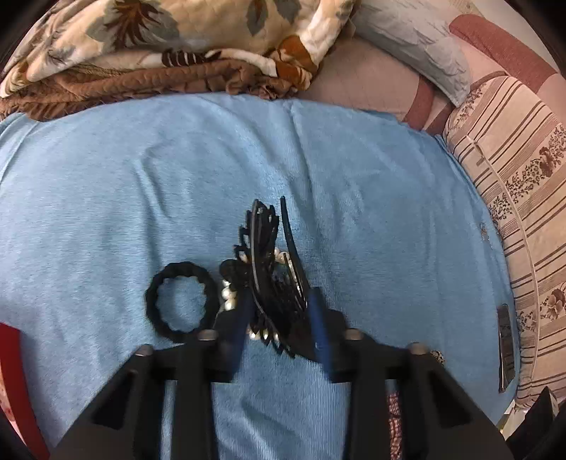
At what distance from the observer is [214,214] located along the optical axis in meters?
0.17

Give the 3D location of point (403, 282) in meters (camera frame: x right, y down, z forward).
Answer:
(0.126, 0.046, 0.195)

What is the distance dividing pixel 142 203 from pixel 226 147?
0.343ft

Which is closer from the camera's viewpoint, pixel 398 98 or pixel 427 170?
pixel 427 170

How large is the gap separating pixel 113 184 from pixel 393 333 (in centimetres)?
30.0

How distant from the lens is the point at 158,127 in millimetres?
204

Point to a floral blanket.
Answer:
(142, 46)

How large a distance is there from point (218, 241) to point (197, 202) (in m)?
0.04

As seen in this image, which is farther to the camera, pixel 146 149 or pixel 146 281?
pixel 146 149

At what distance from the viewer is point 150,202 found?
16.2cm

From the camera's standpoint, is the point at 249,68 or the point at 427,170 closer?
the point at 249,68

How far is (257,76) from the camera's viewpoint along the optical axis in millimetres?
268

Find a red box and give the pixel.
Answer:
[11,372]

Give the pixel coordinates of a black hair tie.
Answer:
(150, 301)

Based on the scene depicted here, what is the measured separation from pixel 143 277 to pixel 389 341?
212mm

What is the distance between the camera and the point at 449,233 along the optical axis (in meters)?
0.25

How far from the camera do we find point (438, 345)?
17.0cm

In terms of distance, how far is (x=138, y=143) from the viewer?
0.614ft

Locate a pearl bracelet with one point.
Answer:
[228, 295]

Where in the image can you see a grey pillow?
(417, 46)

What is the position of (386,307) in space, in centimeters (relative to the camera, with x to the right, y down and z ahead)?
(9.8, 6.5, 17.8)

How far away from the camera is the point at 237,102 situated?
0.860 ft
